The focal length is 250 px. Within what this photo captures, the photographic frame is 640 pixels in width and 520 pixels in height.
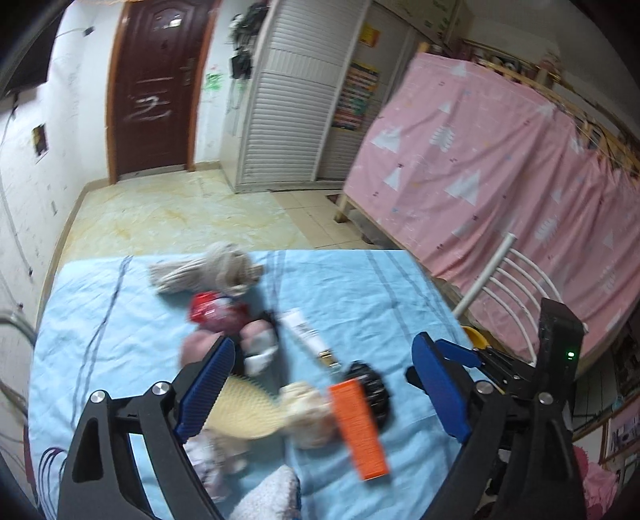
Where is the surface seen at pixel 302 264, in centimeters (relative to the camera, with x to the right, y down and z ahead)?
(-2.6, -1.2, 34.1)

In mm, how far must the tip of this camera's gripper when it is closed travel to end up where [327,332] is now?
148

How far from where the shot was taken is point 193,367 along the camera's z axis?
80 millimetres

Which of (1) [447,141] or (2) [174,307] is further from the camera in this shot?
(1) [447,141]

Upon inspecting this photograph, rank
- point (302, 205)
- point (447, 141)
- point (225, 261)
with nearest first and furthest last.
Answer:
point (225, 261), point (447, 141), point (302, 205)

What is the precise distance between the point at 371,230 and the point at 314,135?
97.2 cm

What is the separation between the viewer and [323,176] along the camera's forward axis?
2.33m

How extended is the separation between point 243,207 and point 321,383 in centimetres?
178.5

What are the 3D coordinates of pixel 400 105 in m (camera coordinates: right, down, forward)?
(0.535, -1.131, 1.321)

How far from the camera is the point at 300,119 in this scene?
1.71m

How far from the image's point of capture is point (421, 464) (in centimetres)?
17.5

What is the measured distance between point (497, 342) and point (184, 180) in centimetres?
266.8

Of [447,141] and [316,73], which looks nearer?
[447,141]

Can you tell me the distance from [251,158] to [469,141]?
157.1 cm

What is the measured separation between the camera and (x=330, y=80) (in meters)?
1.54

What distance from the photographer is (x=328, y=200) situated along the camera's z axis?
7.295ft

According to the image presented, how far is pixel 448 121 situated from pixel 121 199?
2.47 m

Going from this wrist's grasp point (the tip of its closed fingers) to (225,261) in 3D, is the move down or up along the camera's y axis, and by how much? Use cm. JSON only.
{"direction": "up", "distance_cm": 4.6}

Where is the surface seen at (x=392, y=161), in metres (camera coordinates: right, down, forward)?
(0.461, -0.722, 1.435)

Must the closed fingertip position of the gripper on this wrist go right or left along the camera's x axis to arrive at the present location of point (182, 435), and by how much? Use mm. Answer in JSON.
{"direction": "left", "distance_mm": 41}

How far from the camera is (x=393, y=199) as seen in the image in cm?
148.5

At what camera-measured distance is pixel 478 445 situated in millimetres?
42

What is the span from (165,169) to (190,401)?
2.59 meters

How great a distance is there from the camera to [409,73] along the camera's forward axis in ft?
4.00

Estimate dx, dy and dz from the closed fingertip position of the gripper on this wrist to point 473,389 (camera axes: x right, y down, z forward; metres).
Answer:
(0.052, 0.004, -0.066)

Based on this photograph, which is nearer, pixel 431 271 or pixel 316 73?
pixel 431 271

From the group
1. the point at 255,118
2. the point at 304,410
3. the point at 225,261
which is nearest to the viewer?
the point at 304,410
